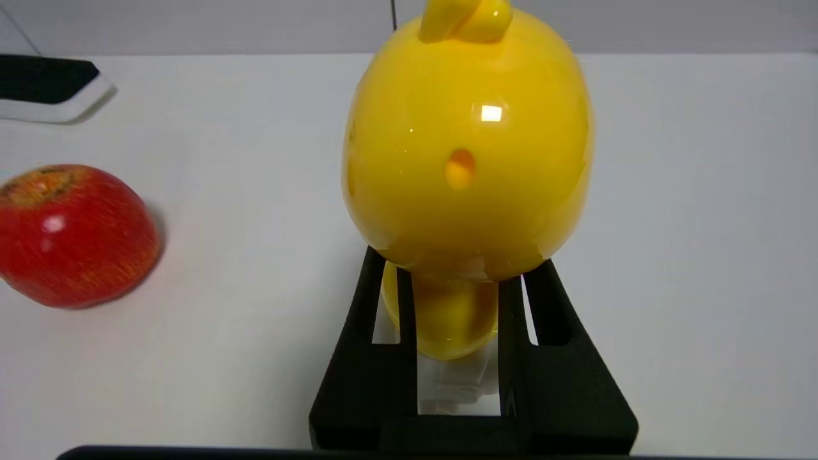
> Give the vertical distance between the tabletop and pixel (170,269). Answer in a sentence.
Pixel (170,269) is 0.0 inches above the tabletop.
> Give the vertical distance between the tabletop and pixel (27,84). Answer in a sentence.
Relative to the tabletop, the height of pixel (27,84) is 1.0 inches.
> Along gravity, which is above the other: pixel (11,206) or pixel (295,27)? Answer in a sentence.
Of pixel (11,206) and pixel (295,27), pixel (11,206) is higher.
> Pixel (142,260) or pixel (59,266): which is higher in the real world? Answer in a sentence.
The one that's higher is pixel (59,266).
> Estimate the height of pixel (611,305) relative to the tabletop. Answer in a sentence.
Pixel (611,305) is 0.0 inches above the tabletop.
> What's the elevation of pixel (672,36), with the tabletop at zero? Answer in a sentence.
Measured up from the tabletop, pixel (672,36) is at 1.0 inches.
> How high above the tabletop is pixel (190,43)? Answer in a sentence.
Pixel (190,43) is 0.6 inches above the tabletop.
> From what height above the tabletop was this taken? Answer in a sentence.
The lens's height over the tabletop is 8.8 inches.
